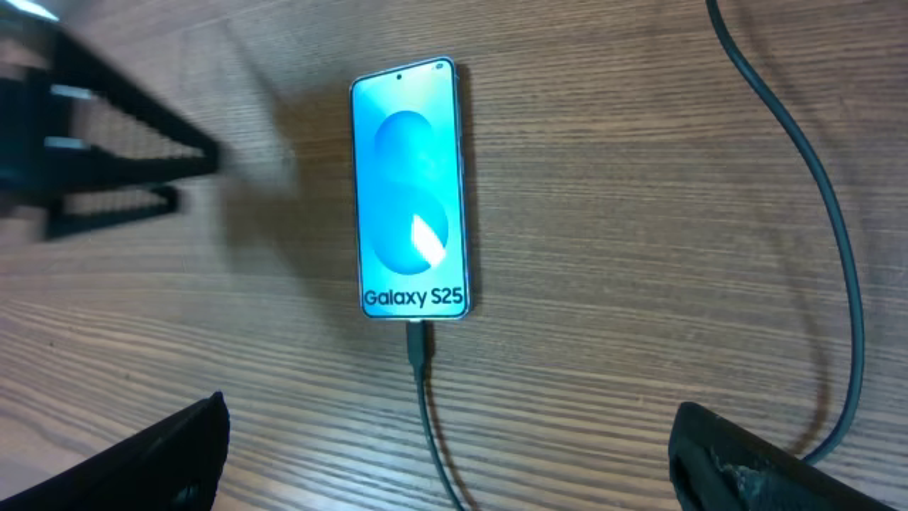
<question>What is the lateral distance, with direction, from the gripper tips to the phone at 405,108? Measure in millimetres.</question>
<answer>left: 27 millimetres</answer>
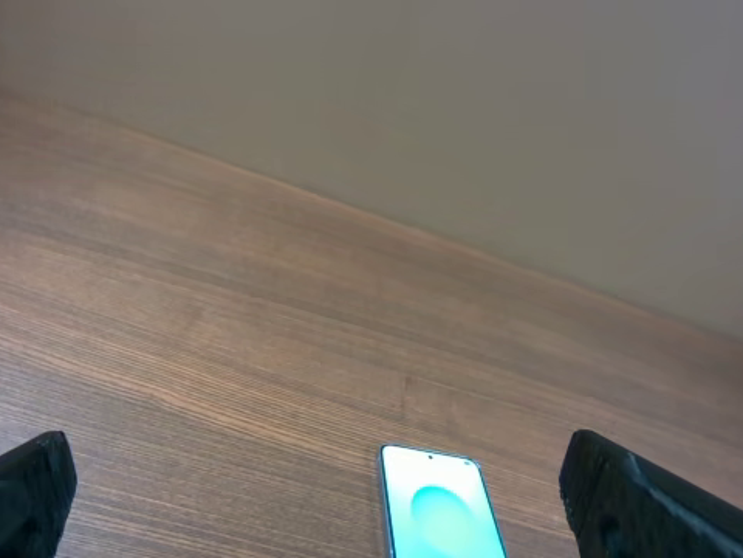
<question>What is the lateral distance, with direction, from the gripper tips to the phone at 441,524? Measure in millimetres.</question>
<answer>right: 68 millimetres</answer>
